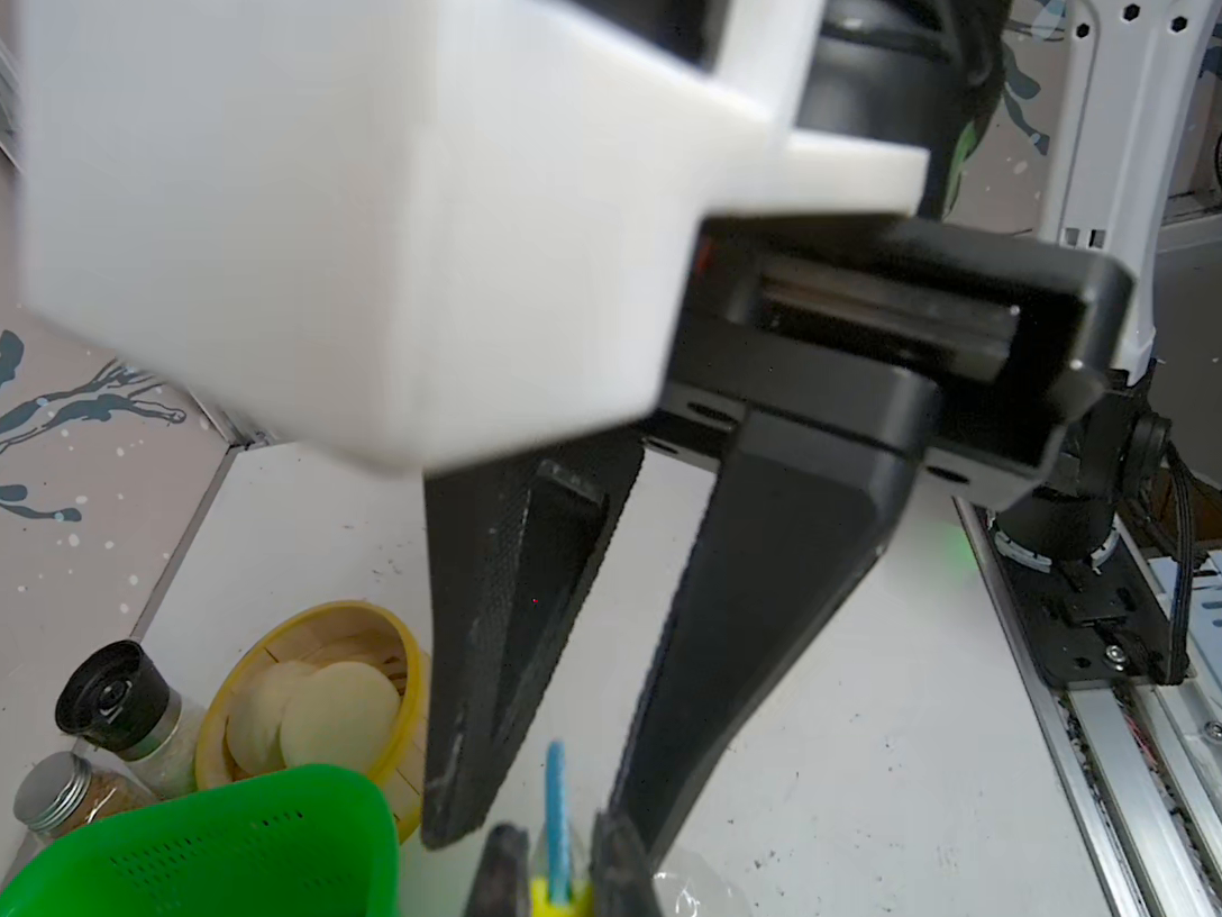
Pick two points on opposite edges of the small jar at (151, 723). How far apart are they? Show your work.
True span ≈ 9.4 cm
Edges: (75, 671), (194, 752)
Apparent span = √((194 - 75)² + (752 - 671)²) = 144 px
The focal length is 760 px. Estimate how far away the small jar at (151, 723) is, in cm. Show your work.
Distance = focal length · true span / apparent span = 760 · 9.4 / 144 = 49.6 cm
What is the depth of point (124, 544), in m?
0.79
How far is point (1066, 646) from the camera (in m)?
0.44
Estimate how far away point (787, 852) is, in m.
0.42
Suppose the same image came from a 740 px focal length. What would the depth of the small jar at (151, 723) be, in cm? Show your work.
Distance = focal length · true span / apparent span = 740 · 9.4 / 144 = 48.3 cm
